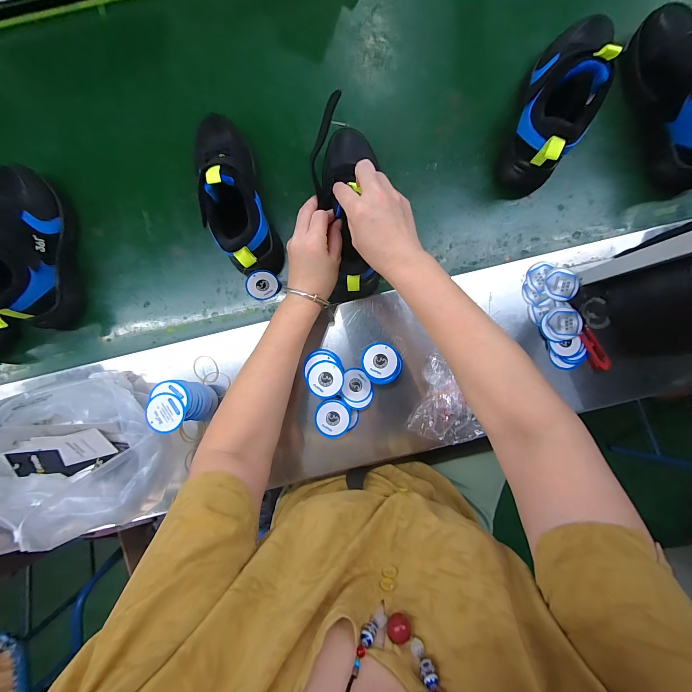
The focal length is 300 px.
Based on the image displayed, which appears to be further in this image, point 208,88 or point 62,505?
point 208,88

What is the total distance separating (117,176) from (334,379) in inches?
18.73

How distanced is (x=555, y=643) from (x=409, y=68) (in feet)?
2.26

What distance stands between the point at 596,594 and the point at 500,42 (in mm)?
697

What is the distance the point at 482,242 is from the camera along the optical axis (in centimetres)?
47.3

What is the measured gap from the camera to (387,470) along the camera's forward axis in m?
0.47

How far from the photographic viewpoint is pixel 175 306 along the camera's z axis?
479mm

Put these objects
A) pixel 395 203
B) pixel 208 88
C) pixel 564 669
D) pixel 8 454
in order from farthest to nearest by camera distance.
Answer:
pixel 208 88 → pixel 8 454 → pixel 395 203 → pixel 564 669

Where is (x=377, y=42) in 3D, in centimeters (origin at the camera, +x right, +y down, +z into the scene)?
(5.0, -48.2, 47.9)

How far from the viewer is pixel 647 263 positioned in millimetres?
351

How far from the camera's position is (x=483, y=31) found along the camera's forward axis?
0.47 meters

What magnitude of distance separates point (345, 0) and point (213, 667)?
79.9 cm

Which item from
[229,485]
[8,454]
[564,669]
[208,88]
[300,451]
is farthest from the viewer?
[300,451]

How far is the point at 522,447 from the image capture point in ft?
0.86

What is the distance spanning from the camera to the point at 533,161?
0.42 metres

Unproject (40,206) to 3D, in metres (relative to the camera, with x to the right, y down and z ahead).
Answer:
(-0.443, -0.203, 0.437)

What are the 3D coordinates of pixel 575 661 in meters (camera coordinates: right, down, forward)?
(0.130, 0.179, 0.171)

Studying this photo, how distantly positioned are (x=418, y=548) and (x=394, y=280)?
0.26 metres

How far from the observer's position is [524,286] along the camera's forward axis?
447mm

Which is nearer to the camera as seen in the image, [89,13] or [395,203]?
[395,203]

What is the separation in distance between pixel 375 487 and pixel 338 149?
1.639 feet

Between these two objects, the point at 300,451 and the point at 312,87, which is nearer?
the point at 312,87

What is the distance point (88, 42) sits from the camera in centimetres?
46.7
